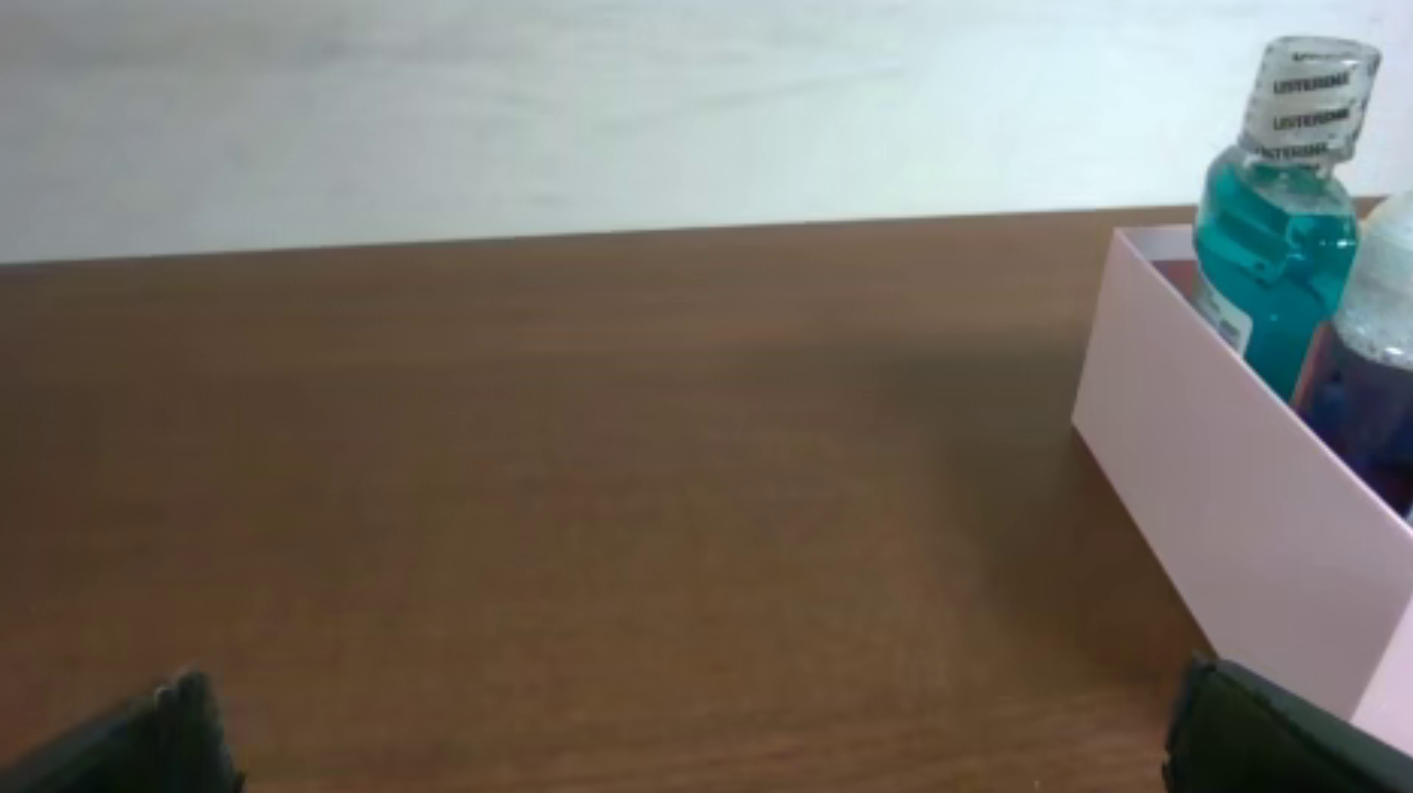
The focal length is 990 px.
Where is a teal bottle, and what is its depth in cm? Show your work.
Pixel: (1275, 234)
Edges: (1244, 360), (1324, 39)
Apparent size = sqrt((1324 - 1244)^2 + (360 - 39)^2) = 331 px
True size ≈ 9.9 cm
Depth = focal length * true size / apparent size = 990 * 9.9 / 331 = 29.6 cm
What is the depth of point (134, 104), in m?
0.565
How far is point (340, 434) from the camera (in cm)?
43.9
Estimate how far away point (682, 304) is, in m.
0.540
